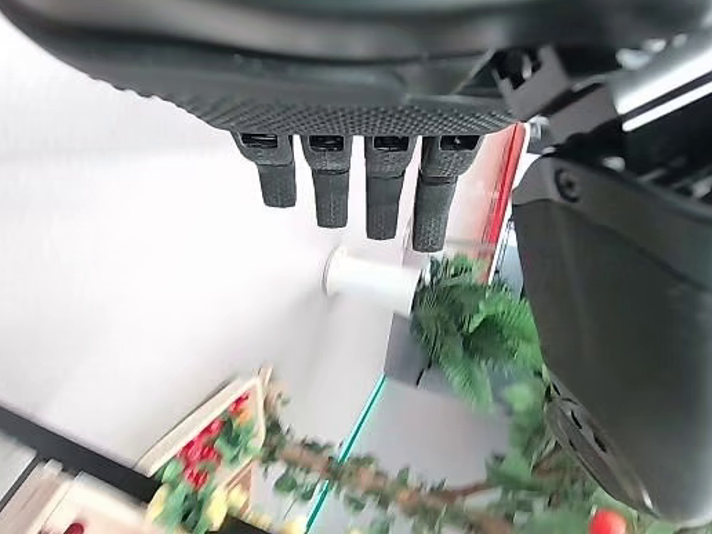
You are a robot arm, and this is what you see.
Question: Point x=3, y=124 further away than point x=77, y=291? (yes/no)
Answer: no

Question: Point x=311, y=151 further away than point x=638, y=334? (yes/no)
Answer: yes

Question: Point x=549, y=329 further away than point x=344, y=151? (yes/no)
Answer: no

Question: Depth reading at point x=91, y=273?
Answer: Its depth is about 31.8 inches.

